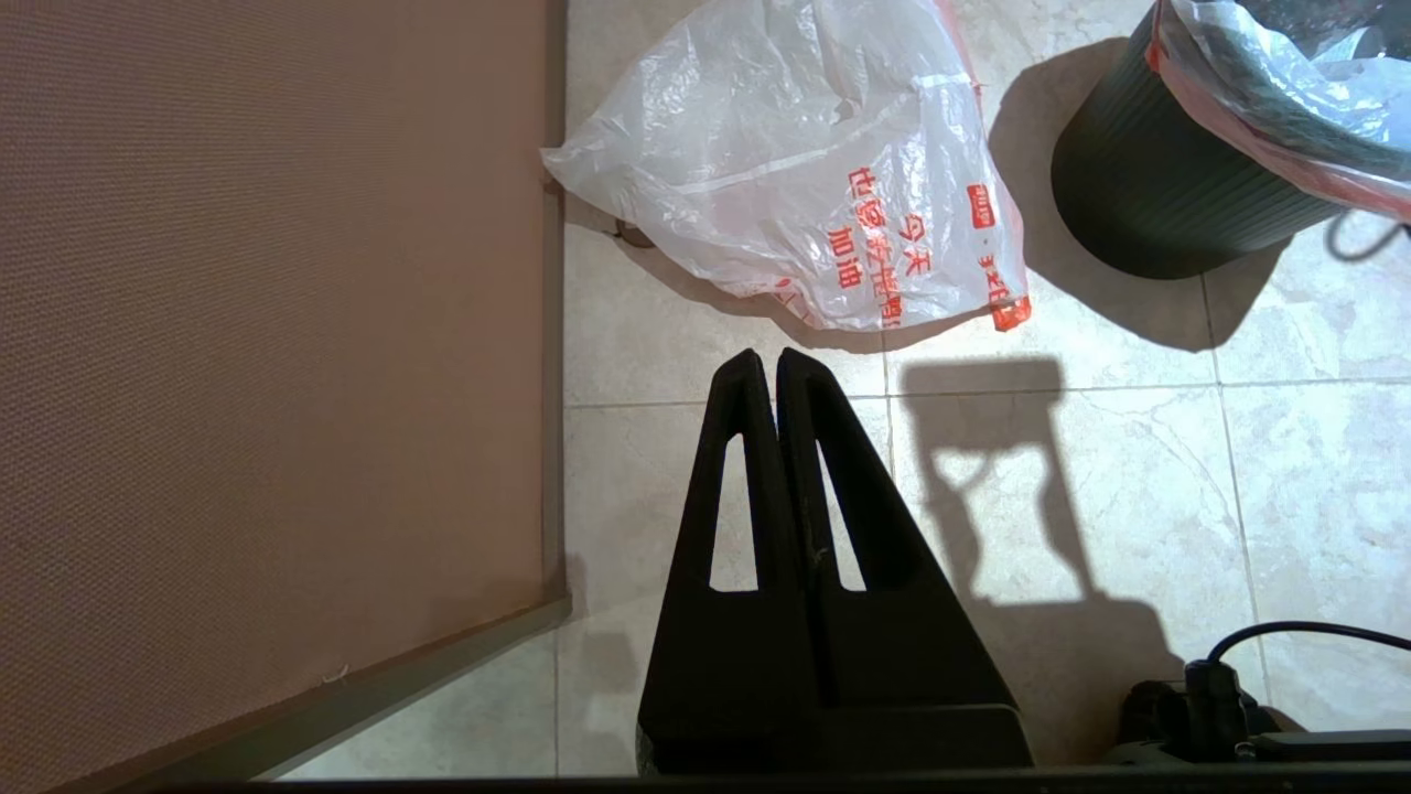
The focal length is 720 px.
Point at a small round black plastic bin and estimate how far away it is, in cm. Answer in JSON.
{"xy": [1158, 204], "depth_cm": 57.6}
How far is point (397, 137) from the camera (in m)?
0.400
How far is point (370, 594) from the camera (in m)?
0.364
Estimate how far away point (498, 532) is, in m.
0.515
